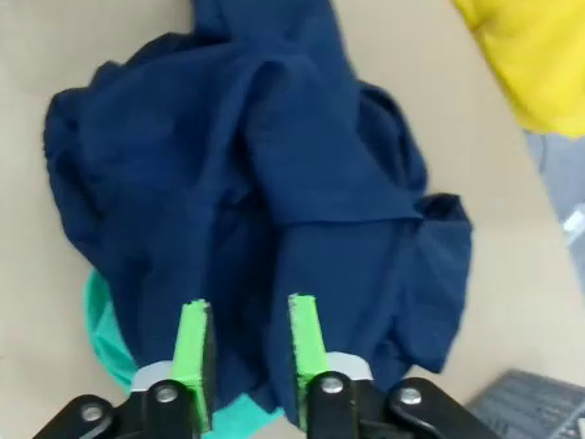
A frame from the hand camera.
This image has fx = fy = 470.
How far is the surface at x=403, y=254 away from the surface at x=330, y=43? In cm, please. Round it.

15 cm

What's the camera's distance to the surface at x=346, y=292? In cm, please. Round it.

27 cm

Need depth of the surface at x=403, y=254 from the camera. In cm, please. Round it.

28 cm

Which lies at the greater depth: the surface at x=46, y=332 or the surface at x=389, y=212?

the surface at x=46, y=332

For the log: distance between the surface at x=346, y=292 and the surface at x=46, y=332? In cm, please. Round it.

25 cm

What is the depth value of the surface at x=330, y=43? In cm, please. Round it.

31 cm

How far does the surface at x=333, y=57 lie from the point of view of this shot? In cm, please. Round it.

31 cm

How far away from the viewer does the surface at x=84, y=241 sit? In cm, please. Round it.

31 cm

